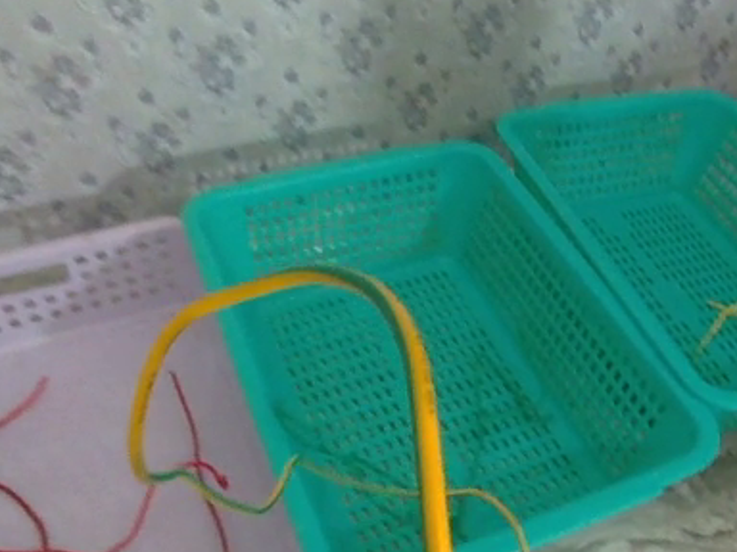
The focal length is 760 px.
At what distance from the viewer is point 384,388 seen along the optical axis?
0.587m

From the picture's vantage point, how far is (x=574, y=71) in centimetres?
74.4

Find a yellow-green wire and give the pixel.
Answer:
(425, 459)

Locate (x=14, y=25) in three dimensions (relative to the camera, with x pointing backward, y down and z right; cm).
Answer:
(-55.4, -16.9, -23.9)

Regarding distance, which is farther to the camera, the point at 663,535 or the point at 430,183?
the point at 430,183

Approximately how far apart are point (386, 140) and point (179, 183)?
0.191 meters

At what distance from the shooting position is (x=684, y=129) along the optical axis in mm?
741

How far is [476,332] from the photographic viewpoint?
632 millimetres

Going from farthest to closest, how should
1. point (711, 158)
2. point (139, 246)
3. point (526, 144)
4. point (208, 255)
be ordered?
point (711, 158)
point (526, 144)
point (139, 246)
point (208, 255)

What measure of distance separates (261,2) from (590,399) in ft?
1.274

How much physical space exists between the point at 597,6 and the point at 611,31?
35mm

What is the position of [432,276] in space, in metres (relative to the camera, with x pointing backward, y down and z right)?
(-0.678, 0.001, 0.059)

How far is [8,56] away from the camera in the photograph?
566 mm

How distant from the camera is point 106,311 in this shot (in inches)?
24.82

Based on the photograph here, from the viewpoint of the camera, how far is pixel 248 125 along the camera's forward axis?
664 millimetres

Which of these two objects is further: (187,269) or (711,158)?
(711,158)

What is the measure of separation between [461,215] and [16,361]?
1.237 ft

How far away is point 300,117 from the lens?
0.677 m
